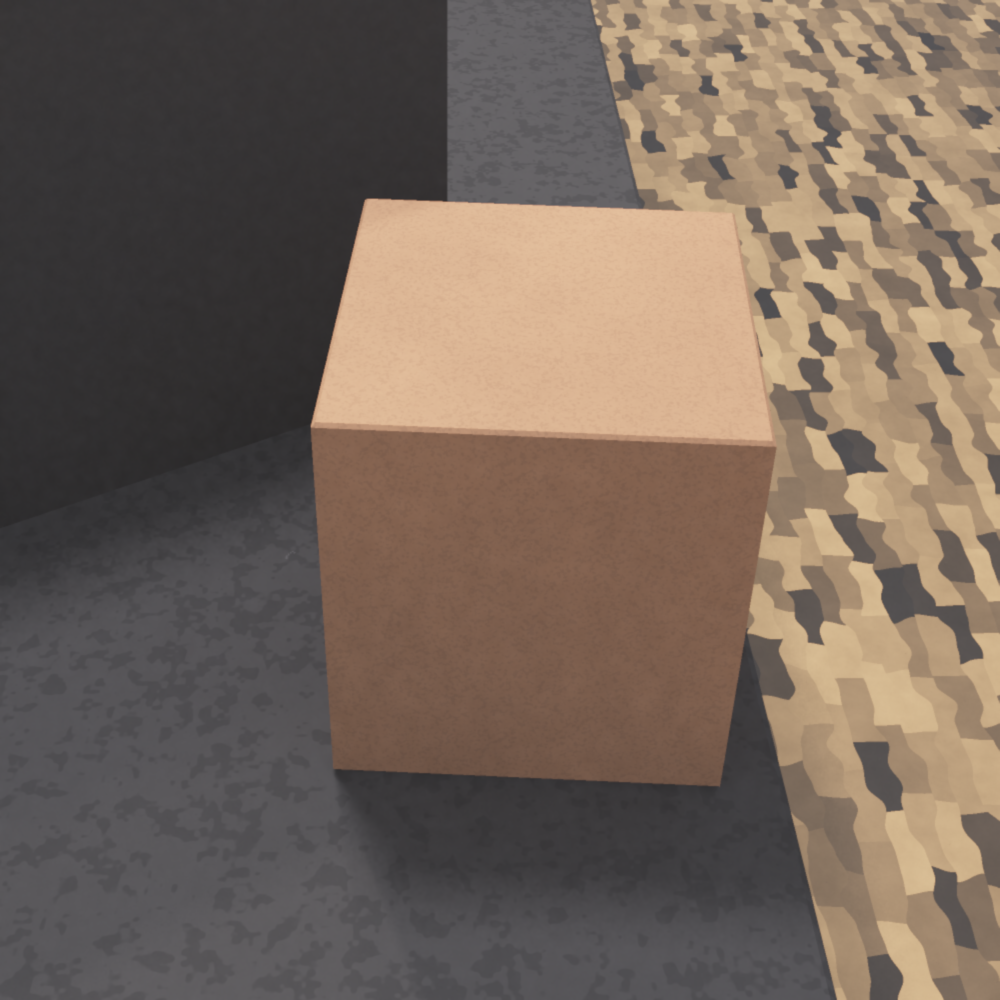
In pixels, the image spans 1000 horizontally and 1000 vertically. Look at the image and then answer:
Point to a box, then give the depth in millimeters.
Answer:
[540, 491], 301 millimeters

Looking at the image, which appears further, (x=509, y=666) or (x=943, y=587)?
(x=943, y=587)

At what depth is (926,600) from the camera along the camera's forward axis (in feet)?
5.959

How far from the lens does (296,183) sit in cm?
41.6

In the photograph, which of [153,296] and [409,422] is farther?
[153,296]

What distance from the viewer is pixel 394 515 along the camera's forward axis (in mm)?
306

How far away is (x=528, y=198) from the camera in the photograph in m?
0.589

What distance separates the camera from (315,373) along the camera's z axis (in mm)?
456

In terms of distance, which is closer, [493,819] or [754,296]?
[493,819]

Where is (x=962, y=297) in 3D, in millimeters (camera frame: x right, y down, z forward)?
(733, -321, 2392)

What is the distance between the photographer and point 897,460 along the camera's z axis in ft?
6.696

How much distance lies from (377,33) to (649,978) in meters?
0.251

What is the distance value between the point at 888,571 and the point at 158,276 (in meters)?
1.565

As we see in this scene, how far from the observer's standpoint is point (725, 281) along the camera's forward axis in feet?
1.118

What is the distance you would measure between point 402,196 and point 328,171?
2.7 centimetres

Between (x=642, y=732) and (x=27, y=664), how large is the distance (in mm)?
156

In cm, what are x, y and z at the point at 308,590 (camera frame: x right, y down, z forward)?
(-5.1, 2.4, 40.4)

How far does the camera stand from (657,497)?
0.301 metres
